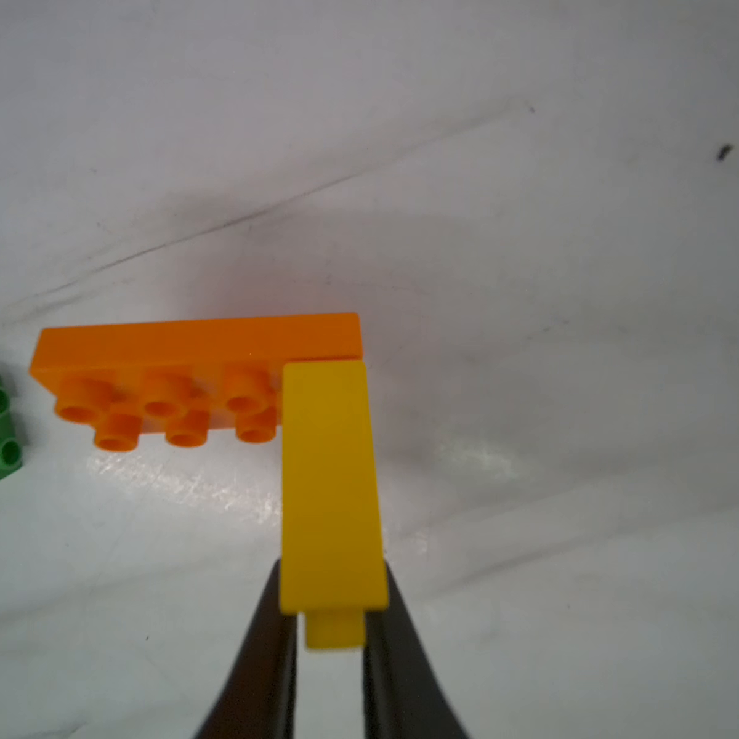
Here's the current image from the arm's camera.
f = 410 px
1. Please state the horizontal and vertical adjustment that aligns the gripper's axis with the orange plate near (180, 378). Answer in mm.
Move 32 millimeters to the left and 44 millimeters up.
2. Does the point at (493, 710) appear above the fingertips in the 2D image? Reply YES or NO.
NO.
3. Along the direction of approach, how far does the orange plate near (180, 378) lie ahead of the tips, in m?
About 0.014 meters, forward only.
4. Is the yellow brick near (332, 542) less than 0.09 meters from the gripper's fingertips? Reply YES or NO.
YES.
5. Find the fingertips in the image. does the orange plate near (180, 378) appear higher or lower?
In the image, the orange plate near (180, 378) appears higher than the fingertips.
